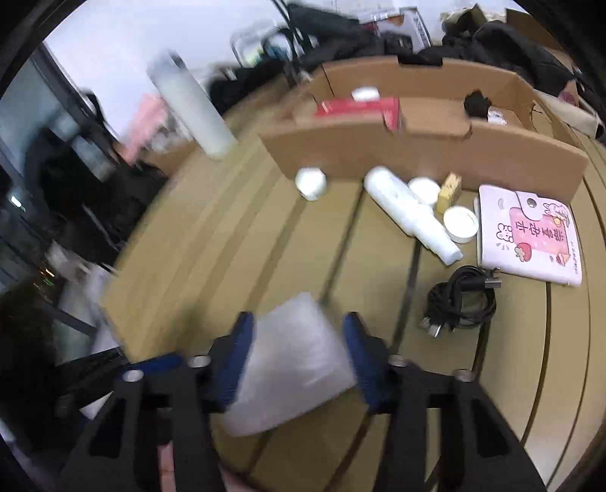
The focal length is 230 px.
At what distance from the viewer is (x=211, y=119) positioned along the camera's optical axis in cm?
32.6

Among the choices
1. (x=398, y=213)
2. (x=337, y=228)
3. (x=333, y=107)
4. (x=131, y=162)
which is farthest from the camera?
(x=131, y=162)

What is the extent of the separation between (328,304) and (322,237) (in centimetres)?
5.9

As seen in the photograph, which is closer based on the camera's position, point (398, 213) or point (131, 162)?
point (398, 213)

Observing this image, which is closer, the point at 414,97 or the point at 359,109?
the point at 359,109

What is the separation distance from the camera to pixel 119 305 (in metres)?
0.280

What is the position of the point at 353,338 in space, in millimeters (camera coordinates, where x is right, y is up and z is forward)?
(24, -37, 97)

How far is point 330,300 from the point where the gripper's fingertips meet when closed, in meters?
0.039

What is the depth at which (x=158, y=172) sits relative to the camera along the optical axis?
2.440 feet

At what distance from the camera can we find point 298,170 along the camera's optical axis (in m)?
0.220

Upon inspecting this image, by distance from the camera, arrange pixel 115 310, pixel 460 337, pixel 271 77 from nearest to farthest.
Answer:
pixel 460 337, pixel 115 310, pixel 271 77

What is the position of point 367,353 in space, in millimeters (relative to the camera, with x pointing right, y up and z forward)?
(27, -38, 83)

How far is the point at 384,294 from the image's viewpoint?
0.149 metres

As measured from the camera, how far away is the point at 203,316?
20.0 centimetres

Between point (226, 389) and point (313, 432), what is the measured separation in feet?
0.287

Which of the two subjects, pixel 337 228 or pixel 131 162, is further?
pixel 131 162

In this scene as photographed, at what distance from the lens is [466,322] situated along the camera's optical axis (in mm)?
112

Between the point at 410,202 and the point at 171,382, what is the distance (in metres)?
0.171

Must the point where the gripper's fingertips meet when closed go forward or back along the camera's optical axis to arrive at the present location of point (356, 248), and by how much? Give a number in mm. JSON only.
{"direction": "forward", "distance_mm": 46}

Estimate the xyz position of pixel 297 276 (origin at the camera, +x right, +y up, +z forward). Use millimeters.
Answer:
(-2, -16, 183)

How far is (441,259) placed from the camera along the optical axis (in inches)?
5.62

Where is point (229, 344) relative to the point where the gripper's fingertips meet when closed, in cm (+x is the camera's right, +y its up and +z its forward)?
(-3.0, 0.0, -4.2)

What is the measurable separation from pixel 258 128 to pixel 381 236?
0.336 m

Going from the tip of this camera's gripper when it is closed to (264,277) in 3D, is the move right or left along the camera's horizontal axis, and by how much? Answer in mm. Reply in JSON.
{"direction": "left", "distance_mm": 31}

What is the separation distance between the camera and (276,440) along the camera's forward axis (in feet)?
0.395

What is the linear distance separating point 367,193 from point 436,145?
0.260 feet

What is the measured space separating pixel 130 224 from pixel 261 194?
1.926 ft
